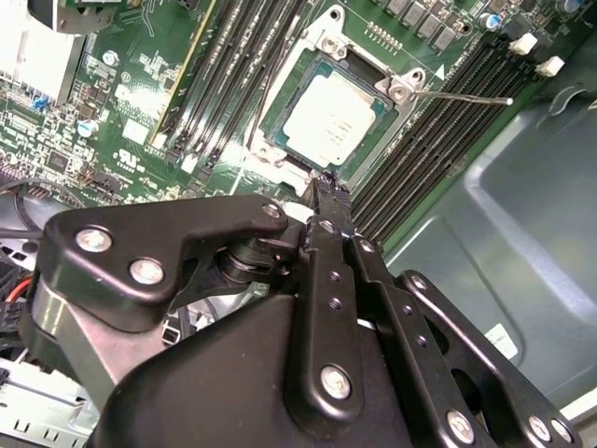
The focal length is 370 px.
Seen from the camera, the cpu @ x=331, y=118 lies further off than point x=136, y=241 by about 14 centimeters.
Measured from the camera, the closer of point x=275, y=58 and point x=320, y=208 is point x=320, y=208.
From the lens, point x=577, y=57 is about 20 centimeters away.
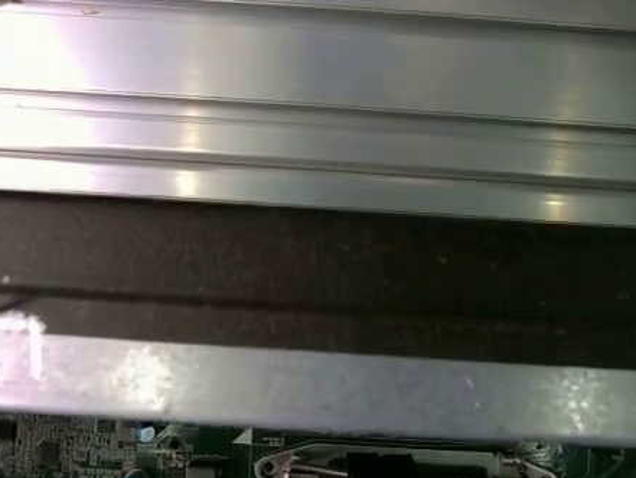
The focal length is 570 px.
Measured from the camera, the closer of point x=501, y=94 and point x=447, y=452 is point x=447, y=452.
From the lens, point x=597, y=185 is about 23 centimeters away.
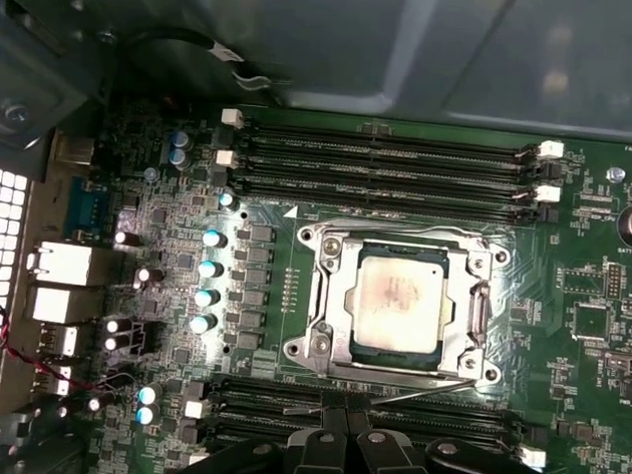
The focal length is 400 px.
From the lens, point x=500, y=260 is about 19 centimeters away.
